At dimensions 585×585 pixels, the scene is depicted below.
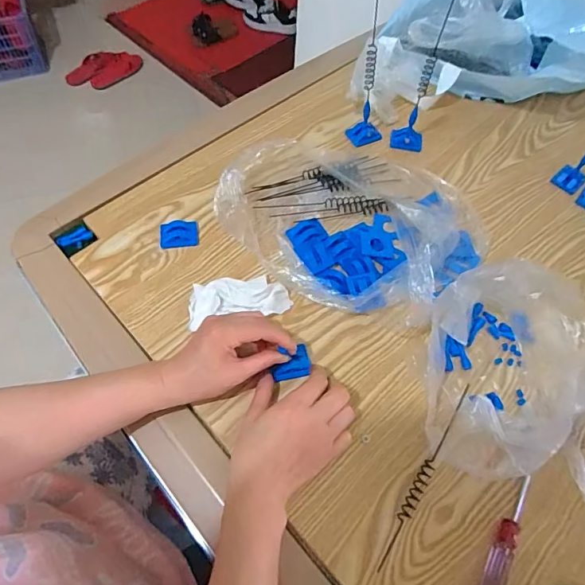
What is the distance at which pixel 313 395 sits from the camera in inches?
15.80

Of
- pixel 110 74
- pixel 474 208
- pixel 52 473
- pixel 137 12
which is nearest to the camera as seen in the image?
pixel 52 473

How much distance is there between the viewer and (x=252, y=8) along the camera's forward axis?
223.7cm

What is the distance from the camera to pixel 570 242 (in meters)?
0.569

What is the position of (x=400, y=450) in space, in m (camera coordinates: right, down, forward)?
(0.102, 0.150, 0.427)

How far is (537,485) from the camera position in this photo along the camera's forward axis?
1.385 feet

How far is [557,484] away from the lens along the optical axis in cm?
42.0

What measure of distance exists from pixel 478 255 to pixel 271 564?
40.2cm

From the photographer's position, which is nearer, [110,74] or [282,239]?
[282,239]

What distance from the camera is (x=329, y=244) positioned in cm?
53.6

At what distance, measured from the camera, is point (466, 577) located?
38.0cm

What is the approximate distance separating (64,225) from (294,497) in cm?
41.6

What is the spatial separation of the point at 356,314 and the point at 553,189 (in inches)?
14.00

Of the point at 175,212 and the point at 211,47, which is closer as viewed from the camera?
the point at 175,212

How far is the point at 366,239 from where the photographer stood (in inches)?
21.30

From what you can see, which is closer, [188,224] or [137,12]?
[188,224]

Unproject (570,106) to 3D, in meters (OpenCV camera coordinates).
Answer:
(0.443, -0.298, 0.713)

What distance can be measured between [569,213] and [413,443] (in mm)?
390

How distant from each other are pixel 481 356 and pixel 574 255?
0.202 m

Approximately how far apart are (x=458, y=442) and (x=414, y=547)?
101mm

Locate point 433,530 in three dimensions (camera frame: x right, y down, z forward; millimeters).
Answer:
(123, 209, 396)

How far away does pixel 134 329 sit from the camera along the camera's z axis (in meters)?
0.479

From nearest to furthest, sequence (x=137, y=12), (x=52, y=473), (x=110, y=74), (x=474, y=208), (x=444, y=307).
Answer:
1. (x=444, y=307)
2. (x=52, y=473)
3. (x=474, y=208)
4. (x=110, y=74)
5. (x=137, y=12)
